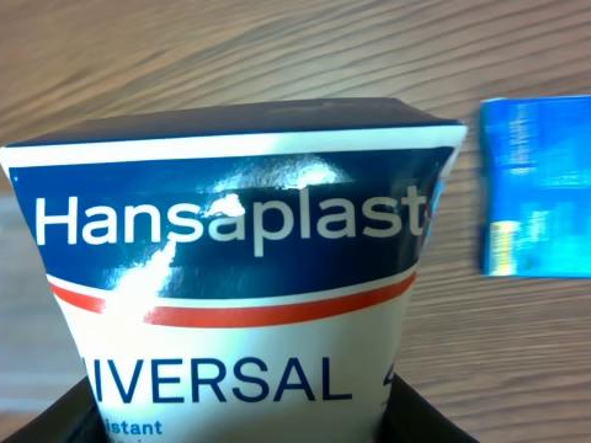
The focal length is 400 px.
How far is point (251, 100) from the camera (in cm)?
30.9
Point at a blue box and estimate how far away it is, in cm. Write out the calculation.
Location: (559, 140)
Edges: (558, 97), (558, 276)
Apparent span = 276 - 97 = 179 px
Real span ≈ 11.0 cm
Depth = focal length · real span / apparent span = 400 · 11.0 / 179 = 24.6 cm
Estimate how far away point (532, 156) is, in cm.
24.4
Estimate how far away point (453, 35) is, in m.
0.278
